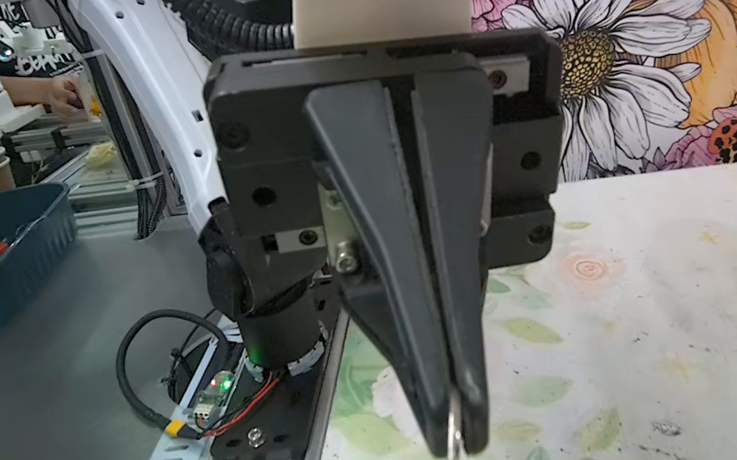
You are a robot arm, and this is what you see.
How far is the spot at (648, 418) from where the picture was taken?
approximately 14.7 inches
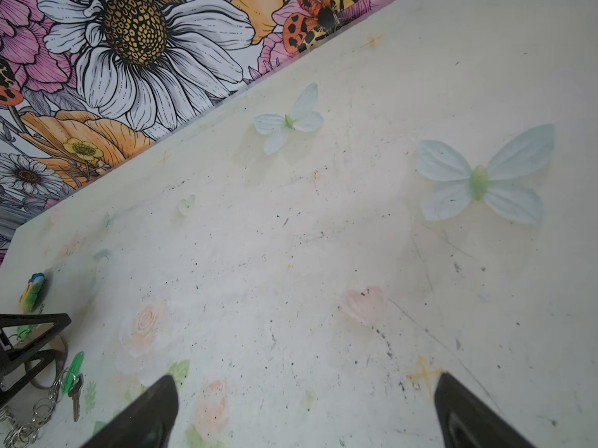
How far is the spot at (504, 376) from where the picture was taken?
approximately 6.5 inches
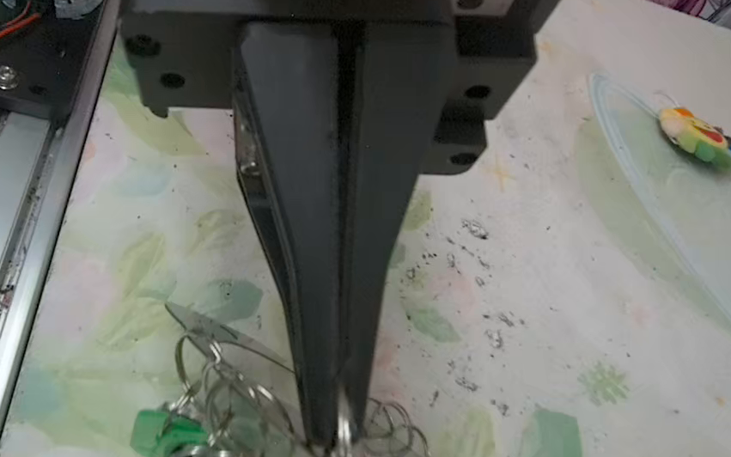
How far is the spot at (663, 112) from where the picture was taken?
approximately 21.8 inches
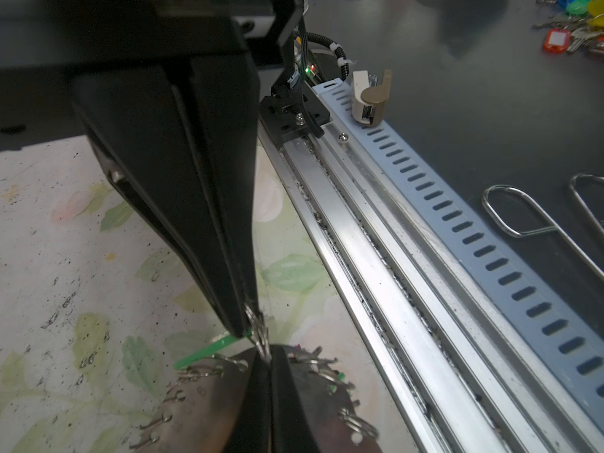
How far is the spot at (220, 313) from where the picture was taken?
approximately 3.3 inches
